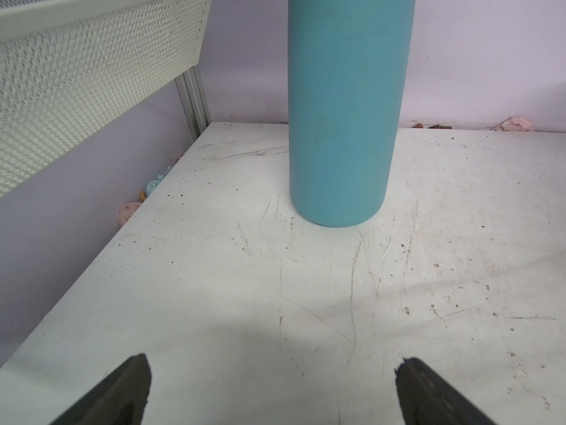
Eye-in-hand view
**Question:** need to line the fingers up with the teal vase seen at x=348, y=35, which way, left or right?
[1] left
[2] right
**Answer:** [2] right

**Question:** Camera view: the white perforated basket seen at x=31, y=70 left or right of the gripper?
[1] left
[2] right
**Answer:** [1] left

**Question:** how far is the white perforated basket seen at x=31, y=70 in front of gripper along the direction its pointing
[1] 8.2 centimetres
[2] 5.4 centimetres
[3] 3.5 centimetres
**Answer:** [2] 5.4 centimetres

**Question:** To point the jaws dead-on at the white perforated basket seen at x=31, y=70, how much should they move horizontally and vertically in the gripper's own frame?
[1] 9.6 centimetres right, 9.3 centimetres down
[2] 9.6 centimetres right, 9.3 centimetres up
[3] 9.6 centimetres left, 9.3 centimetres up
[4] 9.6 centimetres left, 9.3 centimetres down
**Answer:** [3] 9.6 centimetres left, 9.3 centimetres up

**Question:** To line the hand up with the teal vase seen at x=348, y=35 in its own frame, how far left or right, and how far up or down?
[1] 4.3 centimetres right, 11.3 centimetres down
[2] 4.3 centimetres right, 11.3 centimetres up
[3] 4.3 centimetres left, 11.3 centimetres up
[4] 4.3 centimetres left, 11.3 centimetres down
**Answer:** [2] 4.3 centimetres right, 11.3 centimetres up

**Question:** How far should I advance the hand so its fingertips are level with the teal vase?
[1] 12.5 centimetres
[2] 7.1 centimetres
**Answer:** [1] 12.5 centimetres

